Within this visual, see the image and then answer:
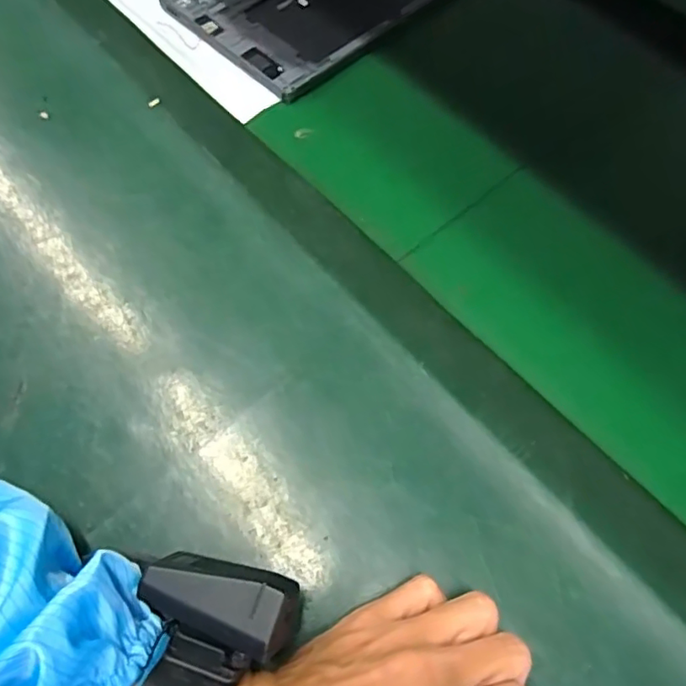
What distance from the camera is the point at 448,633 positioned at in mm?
248

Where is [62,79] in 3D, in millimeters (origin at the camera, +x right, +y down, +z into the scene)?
(-221, -206, 440)

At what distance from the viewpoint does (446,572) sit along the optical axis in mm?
288

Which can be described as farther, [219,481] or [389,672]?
[219,481]

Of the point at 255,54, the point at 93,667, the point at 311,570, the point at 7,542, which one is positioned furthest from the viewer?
the point at 255,54

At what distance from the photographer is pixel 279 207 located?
1.271ft

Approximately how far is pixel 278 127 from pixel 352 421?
240mm

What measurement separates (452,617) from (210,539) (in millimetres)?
130

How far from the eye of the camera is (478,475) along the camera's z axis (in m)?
0.307

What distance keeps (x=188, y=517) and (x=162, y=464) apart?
0.113 ft

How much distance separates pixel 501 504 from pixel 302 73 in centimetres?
35.4

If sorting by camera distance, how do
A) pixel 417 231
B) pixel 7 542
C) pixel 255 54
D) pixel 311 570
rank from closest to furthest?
pixel 7 542, pixel 311 570, pixel 417 231, pixel 255 54

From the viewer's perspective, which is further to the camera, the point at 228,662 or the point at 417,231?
the point at 417,231

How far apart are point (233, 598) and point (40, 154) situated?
0.358 m

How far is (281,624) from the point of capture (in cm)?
23.3

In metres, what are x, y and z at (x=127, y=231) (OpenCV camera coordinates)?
(-0.148, -0.076, 0.379)

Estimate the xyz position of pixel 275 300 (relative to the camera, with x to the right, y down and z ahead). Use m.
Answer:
(-0.043, -0.026, 0.355)

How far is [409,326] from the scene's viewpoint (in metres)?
0.346

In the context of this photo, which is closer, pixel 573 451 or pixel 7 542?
pixel 7 542

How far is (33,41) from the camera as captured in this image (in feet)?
1.508

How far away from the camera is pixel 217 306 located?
0.355 meters

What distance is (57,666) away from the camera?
193 millimetres
